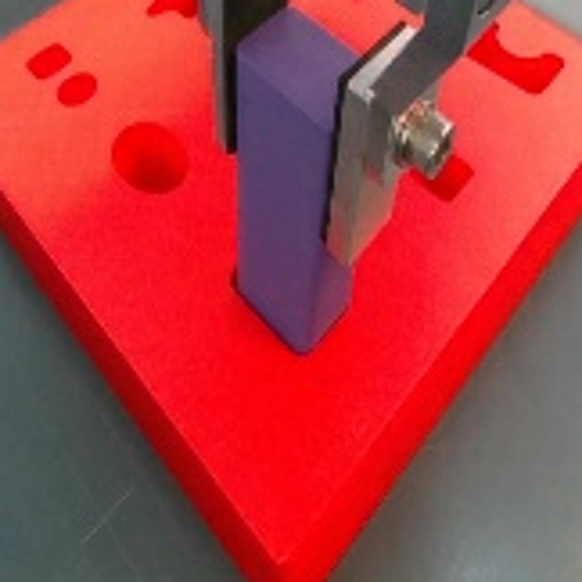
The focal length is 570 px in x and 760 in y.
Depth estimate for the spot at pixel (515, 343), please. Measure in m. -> Approximately 0.23 m.
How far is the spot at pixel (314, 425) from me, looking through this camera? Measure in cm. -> Approximately 16 cm.
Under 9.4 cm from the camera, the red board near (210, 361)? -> Nope.
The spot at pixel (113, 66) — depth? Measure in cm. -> Approximately 25 cm.
